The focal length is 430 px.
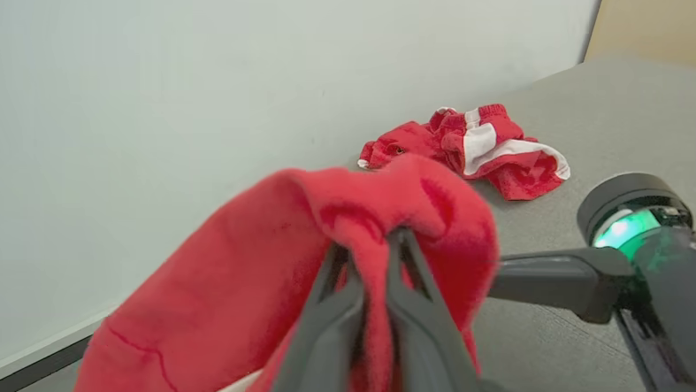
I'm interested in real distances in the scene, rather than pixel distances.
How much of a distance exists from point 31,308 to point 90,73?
0.366 meters

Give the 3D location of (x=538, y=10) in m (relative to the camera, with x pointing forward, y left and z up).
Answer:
(1.290, -0.583, 0.569)

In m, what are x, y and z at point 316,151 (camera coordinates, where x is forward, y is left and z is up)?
(0.919, 0.065, 0.094)

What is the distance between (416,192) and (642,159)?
61.0cm

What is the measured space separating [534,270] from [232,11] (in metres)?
0.663

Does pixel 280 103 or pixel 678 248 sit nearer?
pixel 678 248

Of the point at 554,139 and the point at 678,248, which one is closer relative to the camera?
the point at 678,248

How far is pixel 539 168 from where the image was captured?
20.96 inches

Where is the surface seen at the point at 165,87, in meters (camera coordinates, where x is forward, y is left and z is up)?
(0.655, 0.272, 0.164)

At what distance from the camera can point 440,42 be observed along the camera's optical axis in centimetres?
104.6

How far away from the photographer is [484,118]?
513 mm

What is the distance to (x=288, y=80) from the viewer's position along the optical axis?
798 mm

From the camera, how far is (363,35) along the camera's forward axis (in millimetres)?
874

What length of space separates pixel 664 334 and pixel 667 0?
1.646m

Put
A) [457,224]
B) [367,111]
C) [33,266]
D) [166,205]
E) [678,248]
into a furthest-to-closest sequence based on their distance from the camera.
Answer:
[367,111] > [166,205] > [33,266] > [678,248] > [457,224]

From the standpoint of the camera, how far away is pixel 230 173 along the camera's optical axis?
2.622 ft

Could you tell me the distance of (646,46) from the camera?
138.6 centimetres

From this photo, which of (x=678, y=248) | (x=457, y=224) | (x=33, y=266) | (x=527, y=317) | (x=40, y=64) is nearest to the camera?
(x=457, y=224)

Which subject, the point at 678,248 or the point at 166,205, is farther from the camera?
the point at 166,205

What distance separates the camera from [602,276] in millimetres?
144

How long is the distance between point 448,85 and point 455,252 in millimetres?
1107

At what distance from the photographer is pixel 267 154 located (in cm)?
83.8

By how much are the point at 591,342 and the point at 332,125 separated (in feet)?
2.153
